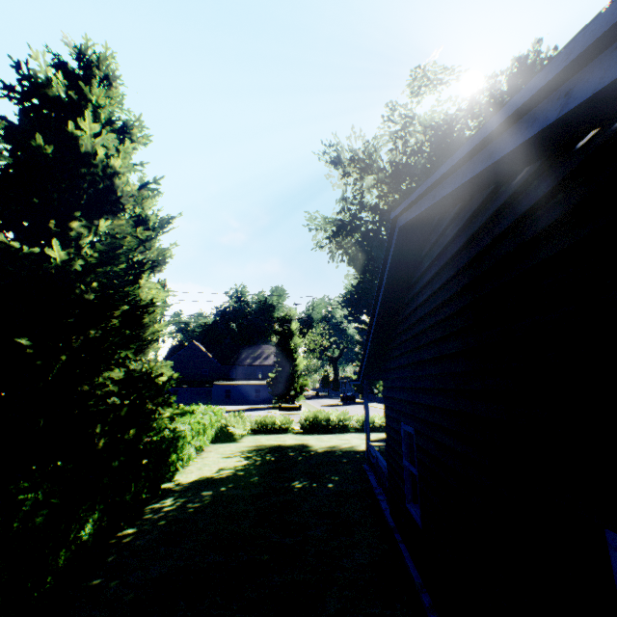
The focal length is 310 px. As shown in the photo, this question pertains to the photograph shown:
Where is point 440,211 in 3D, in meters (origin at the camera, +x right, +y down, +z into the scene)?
(1.70, -1.25, 3.99)

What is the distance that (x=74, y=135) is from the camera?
815 cm

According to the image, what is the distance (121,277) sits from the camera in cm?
955

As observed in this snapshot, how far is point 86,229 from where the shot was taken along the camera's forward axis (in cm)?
829

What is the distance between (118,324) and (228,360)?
50301 millimetres

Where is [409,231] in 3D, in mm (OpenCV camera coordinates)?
(1513, -1151, 4633)

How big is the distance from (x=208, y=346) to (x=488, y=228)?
212 ft

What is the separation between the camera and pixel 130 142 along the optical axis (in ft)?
30.7

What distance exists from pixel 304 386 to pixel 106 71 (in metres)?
45.0

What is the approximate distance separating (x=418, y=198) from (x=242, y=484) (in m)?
11.2

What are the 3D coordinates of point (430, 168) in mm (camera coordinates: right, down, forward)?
(8227, -9463, 20812)

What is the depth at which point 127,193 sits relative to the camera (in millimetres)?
9125

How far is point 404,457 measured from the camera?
6340mm

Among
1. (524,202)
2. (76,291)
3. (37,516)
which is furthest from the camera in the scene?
(76,291)

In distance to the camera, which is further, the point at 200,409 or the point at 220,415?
the point at 200,409

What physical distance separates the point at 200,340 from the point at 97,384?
70.8 metres

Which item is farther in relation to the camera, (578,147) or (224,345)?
(224,345)

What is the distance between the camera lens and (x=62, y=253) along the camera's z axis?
6.88m

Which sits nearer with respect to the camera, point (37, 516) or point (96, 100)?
point (37, 516)

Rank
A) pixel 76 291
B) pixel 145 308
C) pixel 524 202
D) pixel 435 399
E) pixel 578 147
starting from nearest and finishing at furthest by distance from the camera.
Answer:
pixel 578 147 → pixel 524 202 → pixel 435 399 → pixel 76 291 → pixel 145 308

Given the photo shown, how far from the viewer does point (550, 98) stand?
4.66 ft

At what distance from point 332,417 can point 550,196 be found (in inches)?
896

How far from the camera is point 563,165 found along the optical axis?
6.64 feet
